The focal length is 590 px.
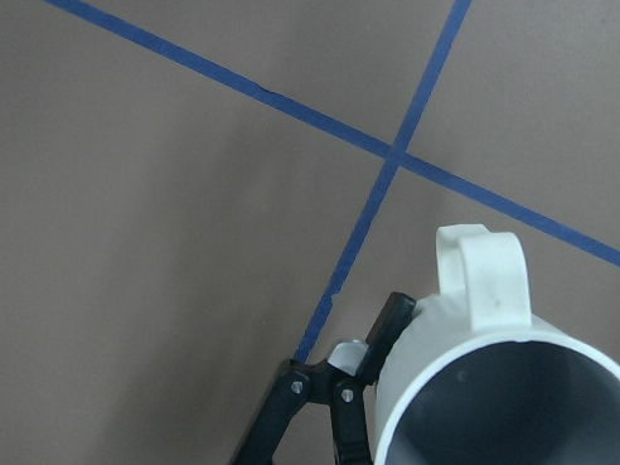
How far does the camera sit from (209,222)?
1.272ft

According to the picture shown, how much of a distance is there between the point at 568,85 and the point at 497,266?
26.1 centimetres

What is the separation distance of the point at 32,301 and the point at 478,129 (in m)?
0.314

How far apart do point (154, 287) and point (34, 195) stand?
9.7cm

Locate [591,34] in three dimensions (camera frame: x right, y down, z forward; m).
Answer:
(0.185, -0.130, 0.375)

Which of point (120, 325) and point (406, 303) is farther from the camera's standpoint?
point (120, 325)

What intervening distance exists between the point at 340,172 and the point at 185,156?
10.1 cm

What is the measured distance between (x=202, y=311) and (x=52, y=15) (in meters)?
0.213

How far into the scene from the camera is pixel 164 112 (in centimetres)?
38.1

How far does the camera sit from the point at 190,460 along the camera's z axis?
1.322 ft

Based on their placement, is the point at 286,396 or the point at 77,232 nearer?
the point at 286,396

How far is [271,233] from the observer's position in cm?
38.8

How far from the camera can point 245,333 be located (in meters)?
0.395

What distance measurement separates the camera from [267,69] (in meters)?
0.378

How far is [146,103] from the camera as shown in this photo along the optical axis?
0.381m

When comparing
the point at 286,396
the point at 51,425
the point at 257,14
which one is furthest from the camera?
the point at 51,425

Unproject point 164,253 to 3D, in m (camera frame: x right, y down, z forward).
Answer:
(-0.095, 0.014, 0.390)

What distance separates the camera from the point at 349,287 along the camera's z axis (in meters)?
0.392

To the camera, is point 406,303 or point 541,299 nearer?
point 406,303

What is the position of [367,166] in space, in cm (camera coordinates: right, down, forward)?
(3.8, -4.3, 38.4)

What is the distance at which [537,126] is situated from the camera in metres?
0.381

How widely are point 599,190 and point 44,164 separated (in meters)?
0.365

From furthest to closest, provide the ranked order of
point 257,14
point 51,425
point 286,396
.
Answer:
point 51,425 → point 257,14 → point 286,396
